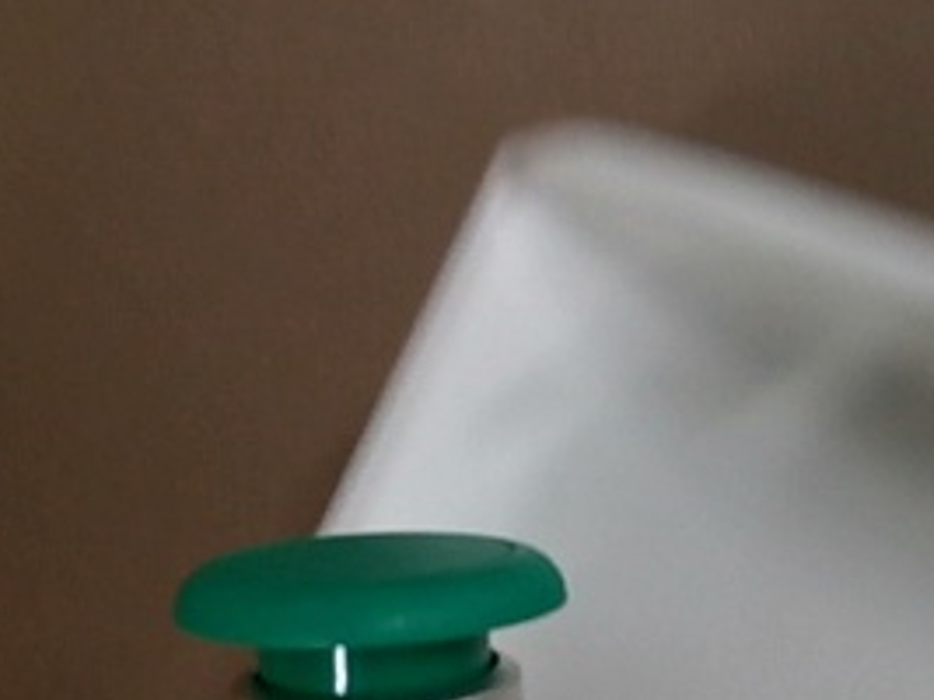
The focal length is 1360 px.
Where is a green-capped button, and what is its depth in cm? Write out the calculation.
Location: (362, 621)
Edges: (180, 621), (522, 621)
Size in the image = 522 - 180 = 342 px
Real size ~ 3.3 cm
Depth = focal length * real size / size in the image = 1360 * 3.3 / 342 = 13.1 cm
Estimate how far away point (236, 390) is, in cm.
28.2
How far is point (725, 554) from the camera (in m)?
0.285
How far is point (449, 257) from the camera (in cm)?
28.2
